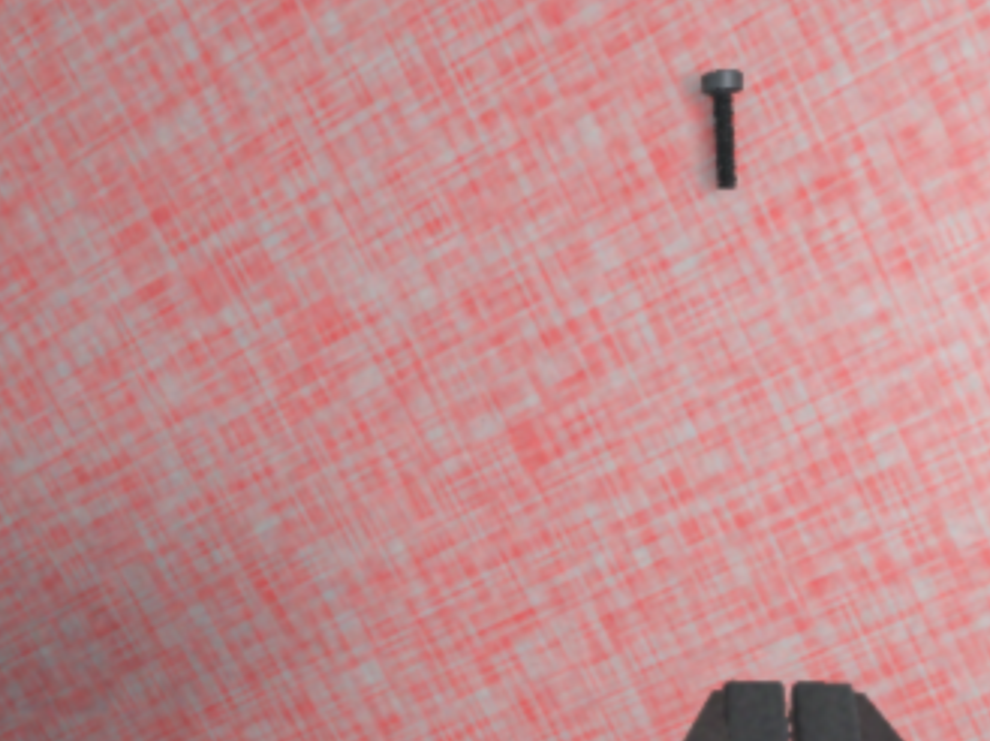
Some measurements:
Operator: State whether point [362, 727] appears left or right of the gripper.
Robot: left
Operator: How far is the fingertip position from the bolt in millimeters? A rough figure will do.
Robot: 296 mm
Operator: Which direction, left or right, aligns the end effector with point [58, 82]?
Robot: left
Operator: How far should the end effector advance along its axis to be level with point [362, 727] in millimeters? A rough figure will do.
Robot: 222 mm
Operator: Project the fingertip-to-point [58, 82] vector onto the approach axis: how long is it in millimeters? A rough figure will do.
Robot: 335 mm
